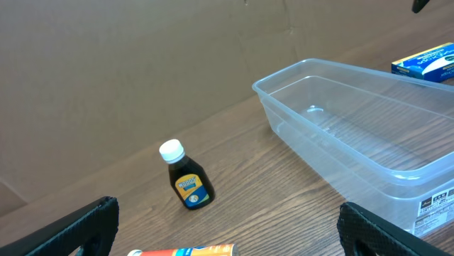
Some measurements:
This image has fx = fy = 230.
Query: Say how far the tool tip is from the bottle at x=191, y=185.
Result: ~24 centimeters
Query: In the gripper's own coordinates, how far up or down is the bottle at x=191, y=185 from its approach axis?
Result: down: 14 centimeters
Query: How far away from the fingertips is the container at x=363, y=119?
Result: ~35 centimeters
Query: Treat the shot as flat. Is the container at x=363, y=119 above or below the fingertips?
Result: above
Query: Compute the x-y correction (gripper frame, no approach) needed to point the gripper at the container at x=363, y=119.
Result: right: 22 centimeters / down: 8 centimeters
